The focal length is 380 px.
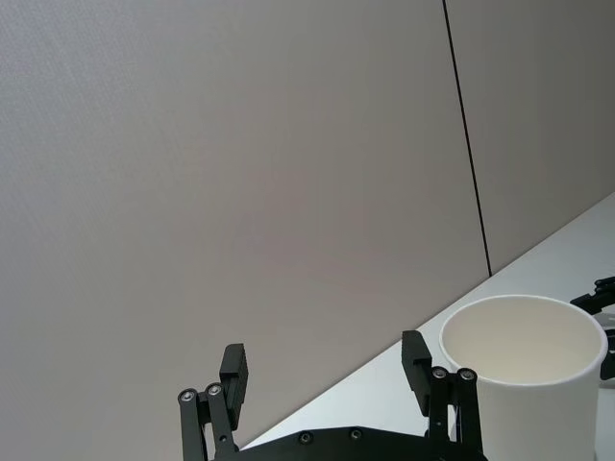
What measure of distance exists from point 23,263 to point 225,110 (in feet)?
0.607

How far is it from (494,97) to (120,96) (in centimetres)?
42.3

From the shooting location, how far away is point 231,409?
153 mm

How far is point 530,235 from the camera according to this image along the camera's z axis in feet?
1.790

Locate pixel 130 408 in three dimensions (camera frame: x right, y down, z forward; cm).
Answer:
(-14.7, 15.1, 30.7)

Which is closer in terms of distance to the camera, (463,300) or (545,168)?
(463,300)

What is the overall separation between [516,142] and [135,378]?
519mm

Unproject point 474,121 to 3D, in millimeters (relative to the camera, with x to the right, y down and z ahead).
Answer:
(201, -126, 459)

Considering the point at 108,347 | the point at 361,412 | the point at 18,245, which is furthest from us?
the point at 361,412

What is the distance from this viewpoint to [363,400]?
37.0 cm

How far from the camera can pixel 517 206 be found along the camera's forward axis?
20.52 inches

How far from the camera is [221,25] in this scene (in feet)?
0.995

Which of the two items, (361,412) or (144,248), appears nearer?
(144,248)

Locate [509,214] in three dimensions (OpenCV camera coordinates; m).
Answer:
(0.275, -0.014, 0.516)

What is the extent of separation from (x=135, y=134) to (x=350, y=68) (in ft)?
0.681

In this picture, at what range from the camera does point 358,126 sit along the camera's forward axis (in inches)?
14.92

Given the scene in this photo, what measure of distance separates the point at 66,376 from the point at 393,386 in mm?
287

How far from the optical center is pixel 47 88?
254 millimetres

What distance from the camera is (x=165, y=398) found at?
1.052ft

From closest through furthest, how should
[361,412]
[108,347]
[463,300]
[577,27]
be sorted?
[108,347] < [361,412] < [463,300] < [577,27]

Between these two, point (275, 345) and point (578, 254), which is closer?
point (275, 345)

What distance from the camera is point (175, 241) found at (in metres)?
0.308

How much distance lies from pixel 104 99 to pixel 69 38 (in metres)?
0.043
